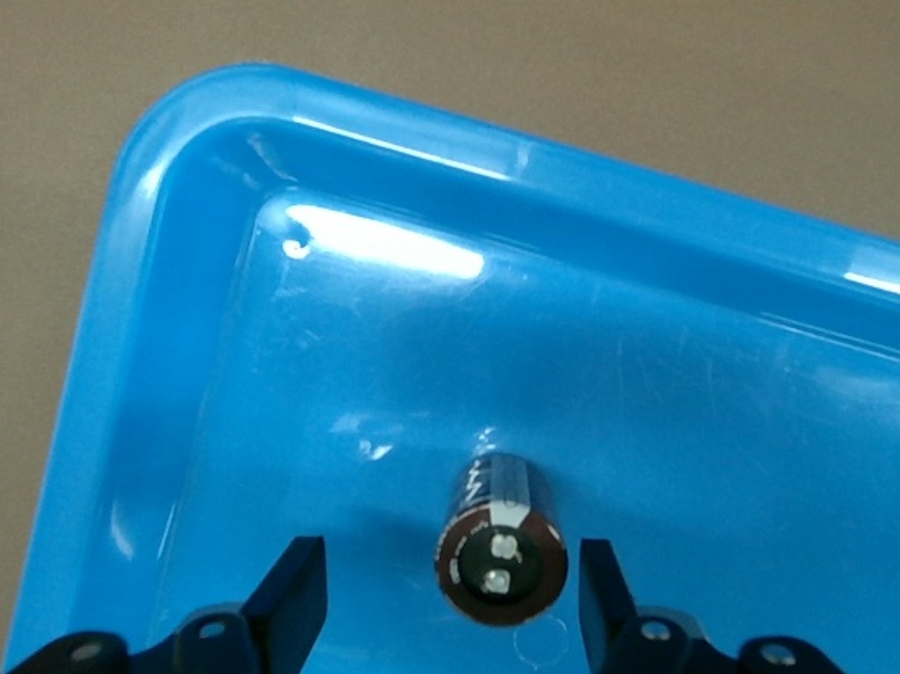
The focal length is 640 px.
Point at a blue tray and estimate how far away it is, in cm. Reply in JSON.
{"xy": [356, 288], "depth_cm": 17.8}
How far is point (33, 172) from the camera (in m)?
0.178
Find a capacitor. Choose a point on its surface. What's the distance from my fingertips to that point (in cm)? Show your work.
Where the fingertips would meet: at (450, 590), depth ≈ 16.4 cm
Capacitor: at (502, 557), depth ≈ 14.3 cm
Forward = object depth - fingertip depth = 14.3 - 16.4 = -2.1 cm
Right of the fingertips ≈ 1.3 cm
Down from the fingertips ≈ -1.6 cm
Straight-line distance = √(forward² + right² + down²) = √((-2.1)² + 1.3² + (-1.6)²) = 2.9 cm
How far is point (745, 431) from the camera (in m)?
0.181
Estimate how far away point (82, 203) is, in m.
0.179
